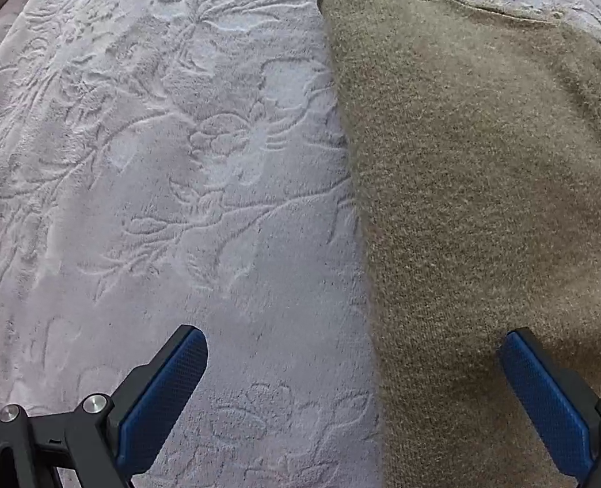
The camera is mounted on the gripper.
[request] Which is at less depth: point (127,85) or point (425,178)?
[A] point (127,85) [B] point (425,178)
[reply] [B]
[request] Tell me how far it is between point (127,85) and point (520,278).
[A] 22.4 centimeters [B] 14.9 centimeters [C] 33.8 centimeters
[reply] [A]
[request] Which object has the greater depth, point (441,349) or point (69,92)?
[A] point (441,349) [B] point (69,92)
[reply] [B]
